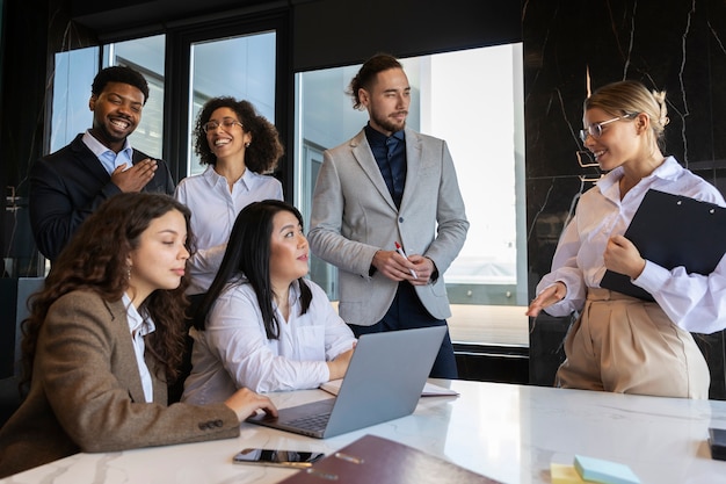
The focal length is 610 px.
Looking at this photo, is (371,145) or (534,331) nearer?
(371,145)

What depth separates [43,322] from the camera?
1247 millimetres

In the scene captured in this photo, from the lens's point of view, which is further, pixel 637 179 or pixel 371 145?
pixel 371 145

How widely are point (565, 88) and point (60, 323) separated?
2716 mm

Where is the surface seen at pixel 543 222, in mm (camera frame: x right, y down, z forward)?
(930, -102, 3141)

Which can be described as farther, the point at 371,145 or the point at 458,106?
the point at 458,106

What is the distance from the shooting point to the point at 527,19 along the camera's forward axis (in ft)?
10.5

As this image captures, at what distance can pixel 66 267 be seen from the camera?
1341 mm

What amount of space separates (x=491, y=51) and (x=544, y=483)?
321 centimetres

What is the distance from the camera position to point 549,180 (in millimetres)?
3135

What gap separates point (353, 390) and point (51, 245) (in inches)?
61.1

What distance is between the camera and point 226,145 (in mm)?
2459

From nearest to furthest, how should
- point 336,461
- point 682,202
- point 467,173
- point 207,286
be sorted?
point 336,461 → point 682,202 → point 207,286 → point 467,173

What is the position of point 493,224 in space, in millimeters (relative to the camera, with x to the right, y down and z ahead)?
(771, -103, 3598)

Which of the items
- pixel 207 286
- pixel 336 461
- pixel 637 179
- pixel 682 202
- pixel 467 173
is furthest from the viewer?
pixel 467 173

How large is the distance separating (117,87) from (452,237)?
1490mm

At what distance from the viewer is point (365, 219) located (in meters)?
2.22

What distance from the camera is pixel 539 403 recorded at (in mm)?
1306

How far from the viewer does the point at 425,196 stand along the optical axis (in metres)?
2.22

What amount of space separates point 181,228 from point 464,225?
1111 millimetres

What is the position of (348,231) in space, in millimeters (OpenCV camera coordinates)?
(-54, -39, 2281)

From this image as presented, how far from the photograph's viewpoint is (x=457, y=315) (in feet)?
12.1

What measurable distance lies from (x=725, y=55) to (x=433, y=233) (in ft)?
5.75
